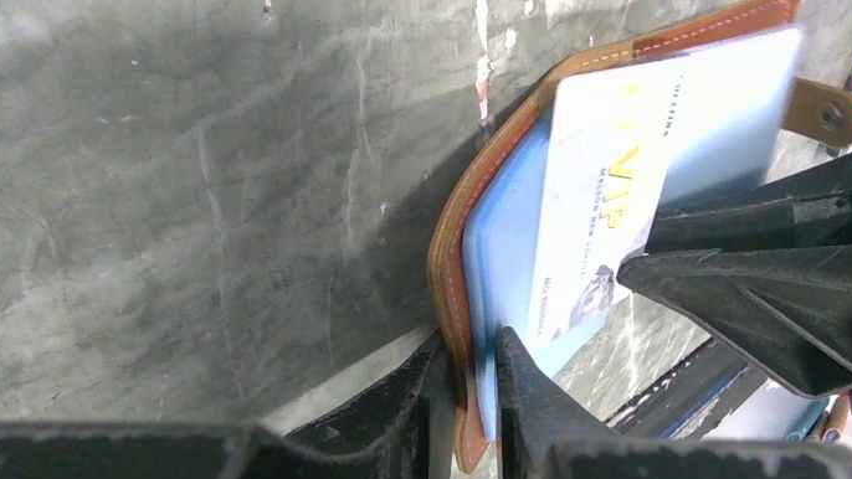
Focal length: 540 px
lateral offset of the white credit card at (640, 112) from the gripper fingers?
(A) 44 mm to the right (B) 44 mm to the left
A
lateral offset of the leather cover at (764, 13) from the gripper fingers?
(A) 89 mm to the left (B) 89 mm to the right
B
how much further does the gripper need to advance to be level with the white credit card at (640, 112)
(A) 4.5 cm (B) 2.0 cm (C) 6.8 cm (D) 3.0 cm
A
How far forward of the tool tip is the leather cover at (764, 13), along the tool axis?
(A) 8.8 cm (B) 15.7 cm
A
